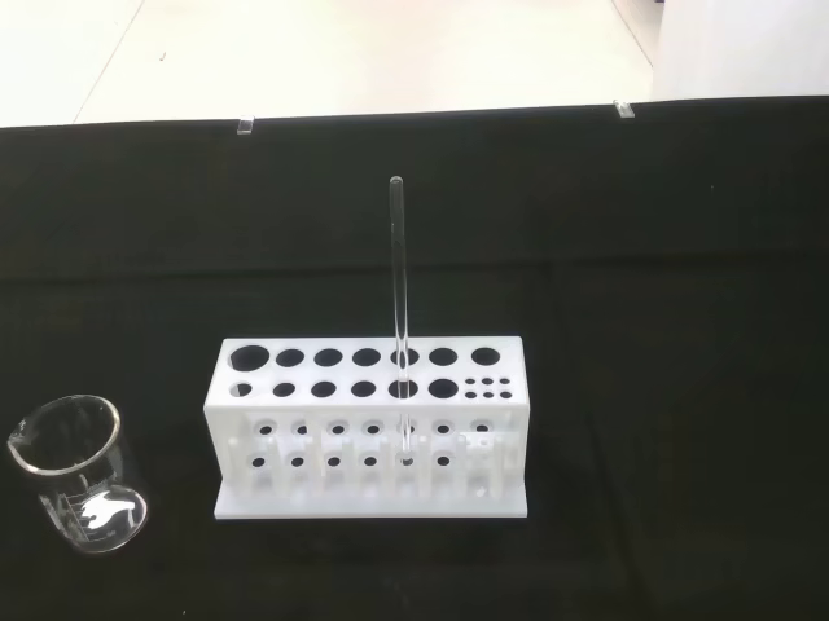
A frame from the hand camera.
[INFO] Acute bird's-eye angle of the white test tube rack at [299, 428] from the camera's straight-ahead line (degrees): 88
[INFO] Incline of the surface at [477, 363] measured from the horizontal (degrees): 1
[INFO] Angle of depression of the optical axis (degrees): 41
